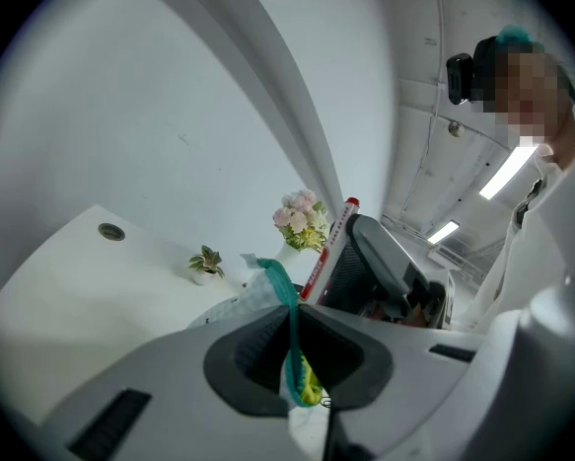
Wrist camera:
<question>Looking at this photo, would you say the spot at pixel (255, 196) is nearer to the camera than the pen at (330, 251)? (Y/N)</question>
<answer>N.</answer>
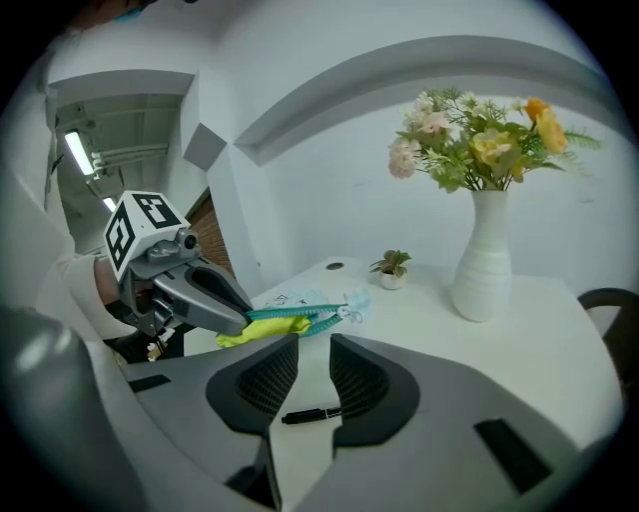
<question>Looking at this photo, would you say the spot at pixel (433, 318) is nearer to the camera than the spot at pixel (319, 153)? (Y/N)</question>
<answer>Y.</answer>
